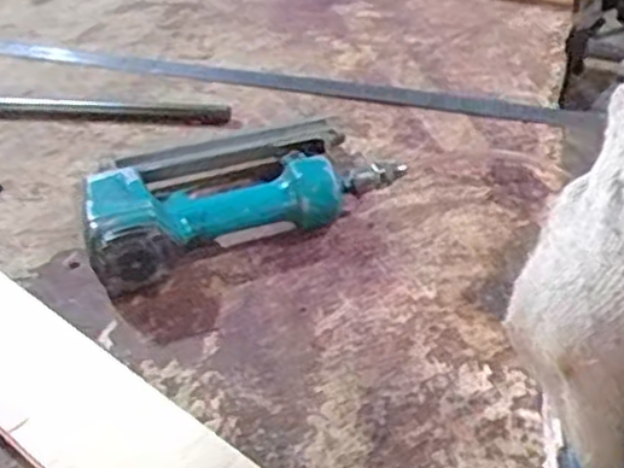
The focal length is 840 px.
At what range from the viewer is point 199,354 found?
1.926 feet

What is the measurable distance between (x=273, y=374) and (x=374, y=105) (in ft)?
1.171

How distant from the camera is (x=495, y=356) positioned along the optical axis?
56.3 cm

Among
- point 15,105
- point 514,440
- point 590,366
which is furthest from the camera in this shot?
point 15,105

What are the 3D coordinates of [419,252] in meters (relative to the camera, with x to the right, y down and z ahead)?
(0.083, 0.015, 0.653)

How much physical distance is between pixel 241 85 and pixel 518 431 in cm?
51.6

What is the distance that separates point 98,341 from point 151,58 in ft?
1.495

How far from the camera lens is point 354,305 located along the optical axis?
2.012 ft

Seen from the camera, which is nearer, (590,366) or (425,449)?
(590,366)

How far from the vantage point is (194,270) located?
65.6 cm

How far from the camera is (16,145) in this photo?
2.736ft

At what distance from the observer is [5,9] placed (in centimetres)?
114.0

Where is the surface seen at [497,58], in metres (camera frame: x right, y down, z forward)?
(0.197, -0.186, 0.890)

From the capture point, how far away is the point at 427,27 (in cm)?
96.3

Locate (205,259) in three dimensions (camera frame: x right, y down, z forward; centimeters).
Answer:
(-8.3, 2.0, 66.3)

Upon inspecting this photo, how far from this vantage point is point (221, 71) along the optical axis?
929mm

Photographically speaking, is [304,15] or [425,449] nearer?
[425,449]

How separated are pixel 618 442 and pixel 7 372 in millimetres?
415

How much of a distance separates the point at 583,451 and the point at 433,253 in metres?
0.370

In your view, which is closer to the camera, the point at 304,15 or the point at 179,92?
the point at 179,92

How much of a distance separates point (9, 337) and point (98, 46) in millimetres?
525

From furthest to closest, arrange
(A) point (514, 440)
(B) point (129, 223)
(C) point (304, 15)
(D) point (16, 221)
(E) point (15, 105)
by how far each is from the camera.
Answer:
1. (C) point (304, 15)
2. (E) point (15, 105)
3. (D) point (16, 221)
4. (B) point (129, 223)
5. (A) point (514, 440)

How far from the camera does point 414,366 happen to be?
561 mm
